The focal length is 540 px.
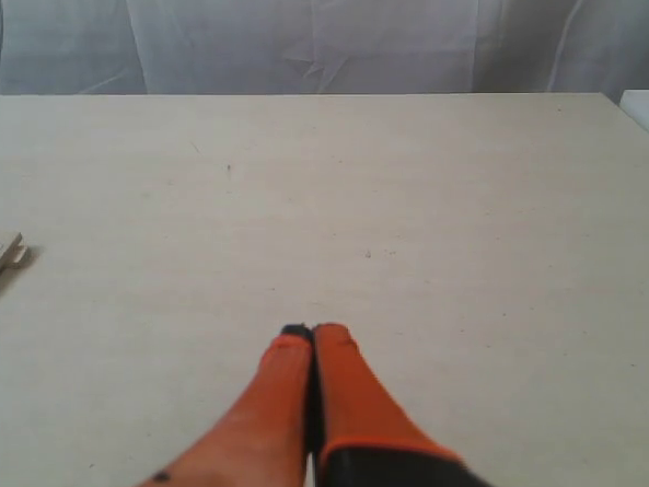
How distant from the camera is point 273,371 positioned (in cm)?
9.4

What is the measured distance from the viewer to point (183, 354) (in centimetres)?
34.4

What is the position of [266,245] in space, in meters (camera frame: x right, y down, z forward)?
(-0.047, 0.002, 0.436)

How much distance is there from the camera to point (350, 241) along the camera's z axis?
0.441 m

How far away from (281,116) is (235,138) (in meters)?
0.076

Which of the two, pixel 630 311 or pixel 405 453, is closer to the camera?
pixel 405 453

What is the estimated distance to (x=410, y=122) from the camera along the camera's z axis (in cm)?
63.2

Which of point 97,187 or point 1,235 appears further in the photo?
point 97,187

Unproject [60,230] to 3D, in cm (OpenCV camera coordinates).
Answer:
(-22.2, -1.1, 45.5)

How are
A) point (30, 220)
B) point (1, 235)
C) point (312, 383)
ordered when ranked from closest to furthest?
point (312, 383) < point (1, 235) < point (30, 220)

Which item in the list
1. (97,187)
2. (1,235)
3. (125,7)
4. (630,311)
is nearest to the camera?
(630,311)

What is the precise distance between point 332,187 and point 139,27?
17.82 inches

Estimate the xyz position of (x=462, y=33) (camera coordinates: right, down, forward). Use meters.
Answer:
(0.192, -0.293, 0.747)

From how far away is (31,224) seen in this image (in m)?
0.460

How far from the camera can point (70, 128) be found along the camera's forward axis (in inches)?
24.35

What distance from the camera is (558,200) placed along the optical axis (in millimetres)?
489

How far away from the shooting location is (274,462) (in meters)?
0.068

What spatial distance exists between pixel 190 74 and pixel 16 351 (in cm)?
55.9

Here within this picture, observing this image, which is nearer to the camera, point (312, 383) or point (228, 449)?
point (228, 449)

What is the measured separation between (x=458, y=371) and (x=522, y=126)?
384 mm

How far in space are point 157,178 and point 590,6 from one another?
60.8 cm

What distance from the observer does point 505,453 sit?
291 mm
